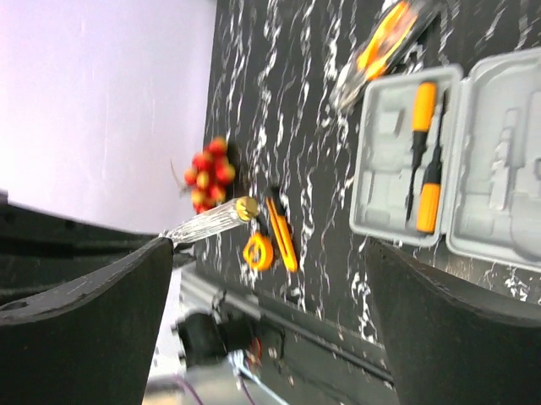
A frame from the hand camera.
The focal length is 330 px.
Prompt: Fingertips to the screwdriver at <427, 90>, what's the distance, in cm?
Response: 32.5

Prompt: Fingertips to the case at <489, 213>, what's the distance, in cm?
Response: 29.0

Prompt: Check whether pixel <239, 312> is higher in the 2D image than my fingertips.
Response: no

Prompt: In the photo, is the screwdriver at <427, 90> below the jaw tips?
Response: no

